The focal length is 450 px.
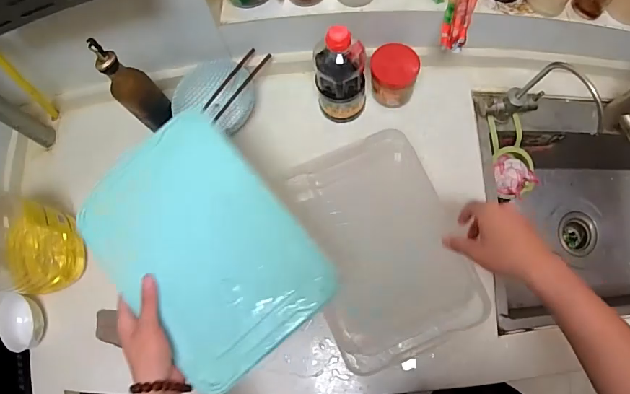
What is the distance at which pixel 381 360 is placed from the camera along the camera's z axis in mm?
567

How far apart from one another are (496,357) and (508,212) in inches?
12.37

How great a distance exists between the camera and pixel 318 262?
0.476m

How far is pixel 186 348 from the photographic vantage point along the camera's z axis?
464 millimetres

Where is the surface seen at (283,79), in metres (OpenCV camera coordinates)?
(-0.064, -0.226, 0.830)

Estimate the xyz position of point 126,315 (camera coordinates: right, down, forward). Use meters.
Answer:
(-0.219, 0.128, 0.463)

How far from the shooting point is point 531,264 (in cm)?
43.9

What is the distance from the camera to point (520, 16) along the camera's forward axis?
648mm

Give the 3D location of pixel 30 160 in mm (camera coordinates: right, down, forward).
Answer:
(-654, -100, 861)

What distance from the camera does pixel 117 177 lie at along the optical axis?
1.650 feet

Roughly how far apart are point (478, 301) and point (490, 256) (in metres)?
0.116

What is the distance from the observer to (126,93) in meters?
0.654

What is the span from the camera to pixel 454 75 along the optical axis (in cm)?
77.9

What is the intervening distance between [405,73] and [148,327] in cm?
53.2

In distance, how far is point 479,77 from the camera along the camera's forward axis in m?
0.777
